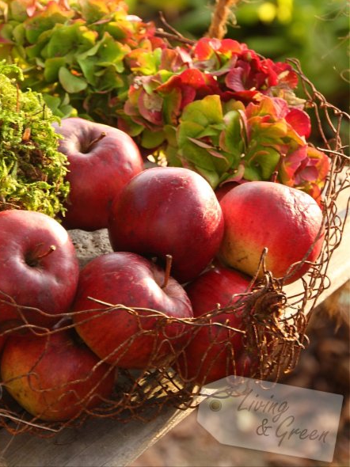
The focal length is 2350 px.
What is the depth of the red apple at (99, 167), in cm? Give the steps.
Opposite edges: (88, 120), (88, 230)
Real span ≈ 6.9 cm
Span in pixels = 230 - 120 = 110 px
Depth = focal length · real span / span in pixels = 2350 · 6.9 / 110 = 147.4 cm
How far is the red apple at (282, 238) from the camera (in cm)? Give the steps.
Opposite edges: (223, 236), (323, 236)
Real span ≈ 6.1 cm
Span in pixels = 323 - 223 = 100 px
Depth = focal length · real span / span in pixels = 2350 · 6.1 / 100 = 143.3 cm
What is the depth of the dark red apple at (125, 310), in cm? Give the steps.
Opposite edges: (72, 312), (193, 311)
Real span ≈ 7.0 cm
Span in pixels = √((193 - 72)² + (312 - 311)²) = 121 px
Depth = focal length · real span / span in pixels = 2350 · 7.0 / 121 = 136.0 cm
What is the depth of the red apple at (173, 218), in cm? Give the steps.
Opposite edges: (109, 224), (224, 224)
Real span ≈ 6.9 cm
Span in pixels = 224 - 109 = 115 px
Depth = focal length · real span / span in pixels = 2350 · 6.9 / 115 = 141.0 cm
